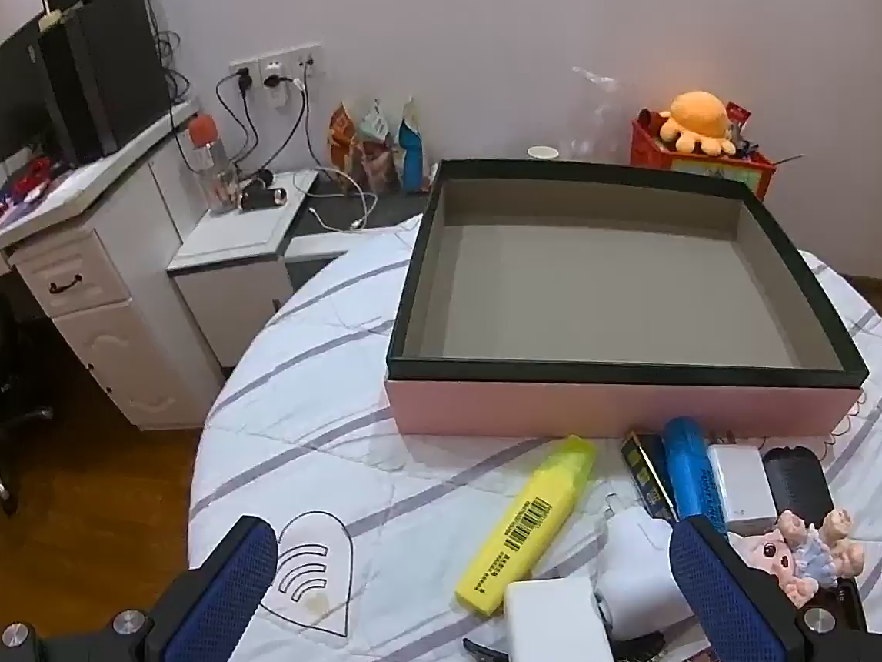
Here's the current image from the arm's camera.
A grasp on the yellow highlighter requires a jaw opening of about 3 centimeters.
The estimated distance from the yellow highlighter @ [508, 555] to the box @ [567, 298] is 20 centimeters.
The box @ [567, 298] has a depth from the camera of 34 centimeters.
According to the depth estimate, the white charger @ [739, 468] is 23 centimeters from the camera.
